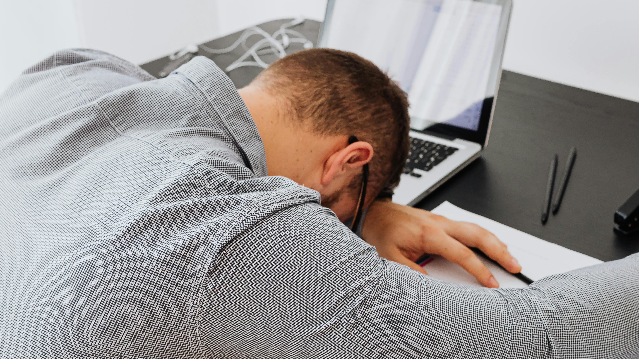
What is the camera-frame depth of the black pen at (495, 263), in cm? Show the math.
Edges: (470, 248), (531, 284)
Physical size parallel to the image plane: about 9.3 cm
Size in pixels = sqrt((531 - 470)^2 + (284 - 248)^2) = 71 px
Focal length: about 760 px
Depth = focal length * physical size / size in pixels = 760 * 9.3 / 71 = 99.5 cm
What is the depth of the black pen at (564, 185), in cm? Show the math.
Edges: (575, 148), (554, 214)
Physical size parallel to the image plane: about 11.4 cm
Size in pixels = sqrt((575 - 554)^2 + (214 - 148)^2) = 69 px
Depth = focal length * physical size / size in pixels = 760 * 11.4 / 69 = 125.6 cm
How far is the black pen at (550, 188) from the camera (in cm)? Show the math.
Edges: (556, 153), (543, 224)
Physical size parallel to the image plane: about 11.6 cm
Size in pixels = sqrt((556 - 543)^2 + (224 - 153)^2) = 72 px
Depth = focal length * physical size / size in pixels = 760 * 11.6 / 72 = 122.4 cm
